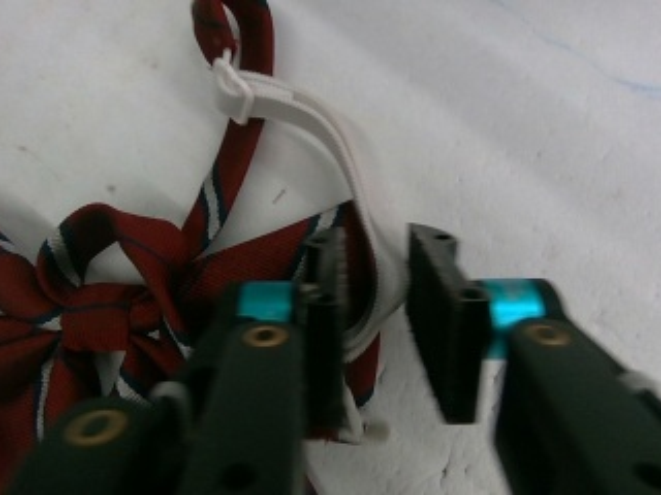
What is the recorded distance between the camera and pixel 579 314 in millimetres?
112

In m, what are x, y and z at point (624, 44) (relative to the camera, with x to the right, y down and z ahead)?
(0.077, -0.053, 0.116)

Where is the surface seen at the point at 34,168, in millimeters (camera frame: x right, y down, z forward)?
(-79, -21, 119)

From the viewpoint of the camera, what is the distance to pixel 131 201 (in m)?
0.12

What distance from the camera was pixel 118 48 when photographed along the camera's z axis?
0.12 metres

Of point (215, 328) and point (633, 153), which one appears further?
point (633, 153)

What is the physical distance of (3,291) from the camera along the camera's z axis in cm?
10.1

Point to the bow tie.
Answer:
(48, 310)

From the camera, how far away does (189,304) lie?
90 millimetres

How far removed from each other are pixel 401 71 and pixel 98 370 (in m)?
0.11

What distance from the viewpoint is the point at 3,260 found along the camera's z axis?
0.328ft

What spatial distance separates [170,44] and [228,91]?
38mm

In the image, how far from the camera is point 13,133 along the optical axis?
0.12 meters

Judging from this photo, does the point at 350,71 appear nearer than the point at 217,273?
No

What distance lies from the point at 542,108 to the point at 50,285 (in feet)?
0.42

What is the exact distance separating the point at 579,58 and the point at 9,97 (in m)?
0.15

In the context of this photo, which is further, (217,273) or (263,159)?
(263,159)

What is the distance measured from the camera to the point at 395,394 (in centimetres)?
11.2
